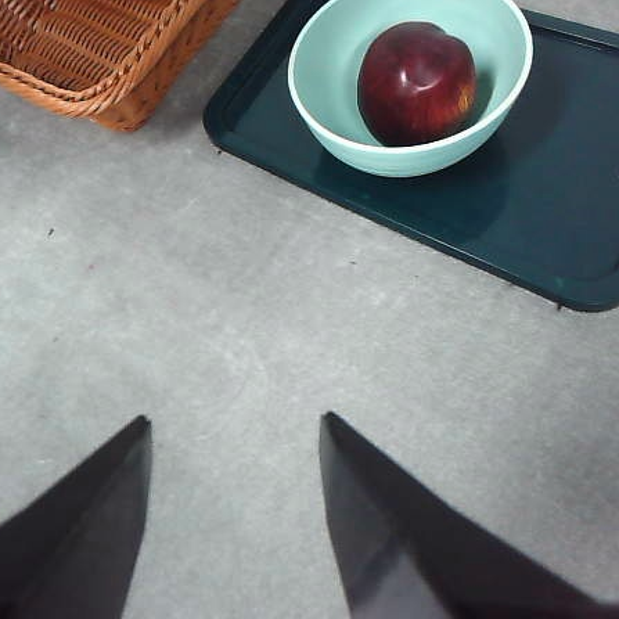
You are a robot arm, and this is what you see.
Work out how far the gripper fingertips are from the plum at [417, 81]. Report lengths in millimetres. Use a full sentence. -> Right now, the plum at [417, 81] is 249 millimetres from the gripper tips.
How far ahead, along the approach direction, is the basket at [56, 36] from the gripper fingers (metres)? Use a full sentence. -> In the pointing direction, the distance still to close between the jaws and the basket at [56, 36] is 0.405 metres.
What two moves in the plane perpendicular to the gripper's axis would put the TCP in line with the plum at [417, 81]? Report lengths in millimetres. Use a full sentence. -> To line the gripper up with the plum at [417, 81] in its own frame, it should move 92 millimetres right and 54 millimetres up.
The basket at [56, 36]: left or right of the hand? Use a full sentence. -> In this image, the basket at [56, 36] sits on the gripper's left.
